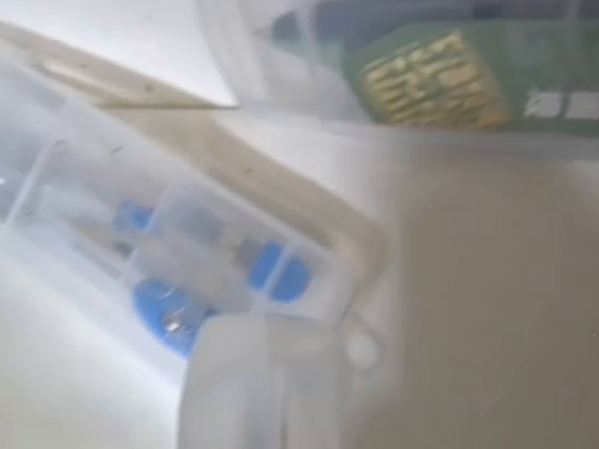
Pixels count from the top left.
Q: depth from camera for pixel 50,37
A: Pixel 50,37 sits about 130 mm away.
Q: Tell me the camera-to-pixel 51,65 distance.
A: I'd estimate 135 mm.
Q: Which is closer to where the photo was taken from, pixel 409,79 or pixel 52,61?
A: The closer one is pixel 409,79.
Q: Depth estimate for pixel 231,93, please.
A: 128 mm from the camera.
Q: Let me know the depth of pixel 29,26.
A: It's 130 mm away.
